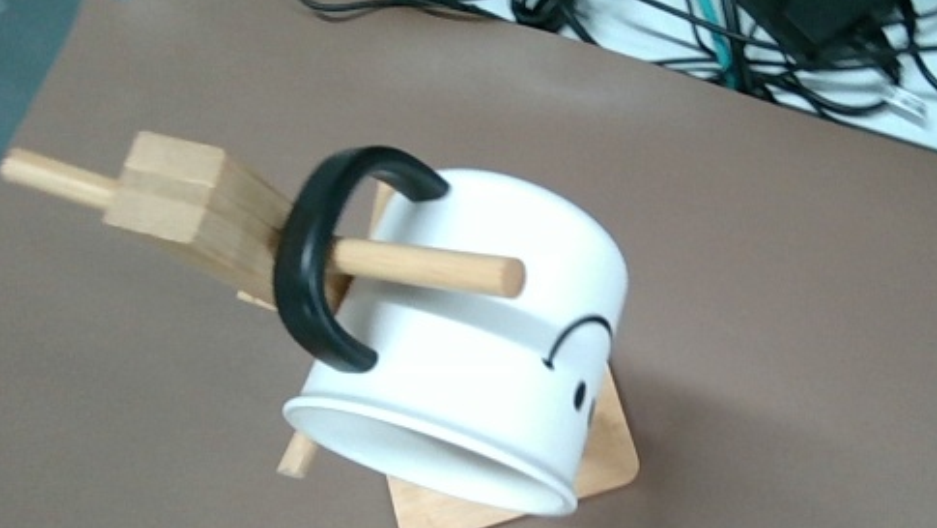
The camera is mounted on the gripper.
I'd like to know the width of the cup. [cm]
9.8 centimetres.

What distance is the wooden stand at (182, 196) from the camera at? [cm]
17.7 centimetres.

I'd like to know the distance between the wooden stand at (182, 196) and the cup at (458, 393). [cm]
8.2 centimetres.

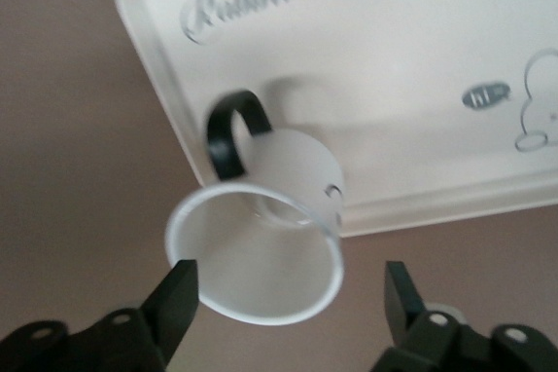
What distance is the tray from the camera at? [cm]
22.0 centimetres.

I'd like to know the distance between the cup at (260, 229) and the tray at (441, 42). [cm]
16.9 centimetres.

